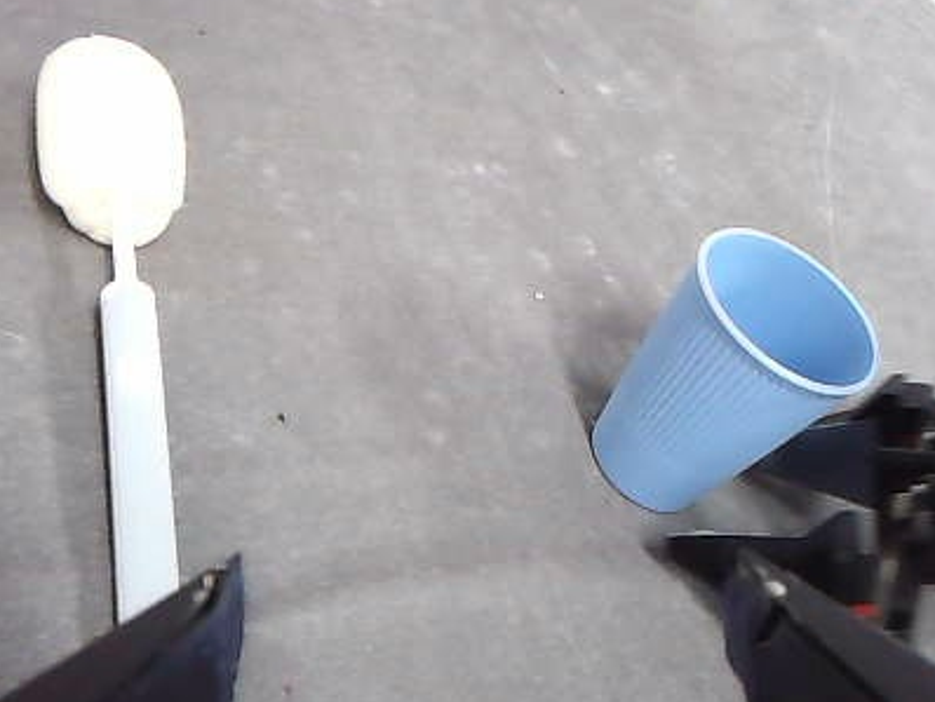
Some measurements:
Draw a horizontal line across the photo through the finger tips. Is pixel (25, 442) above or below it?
above
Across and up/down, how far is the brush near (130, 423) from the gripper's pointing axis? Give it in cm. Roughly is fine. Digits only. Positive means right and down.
(-12, 7)
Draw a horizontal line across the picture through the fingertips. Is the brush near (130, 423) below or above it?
above
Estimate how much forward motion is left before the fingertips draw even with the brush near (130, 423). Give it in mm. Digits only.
213
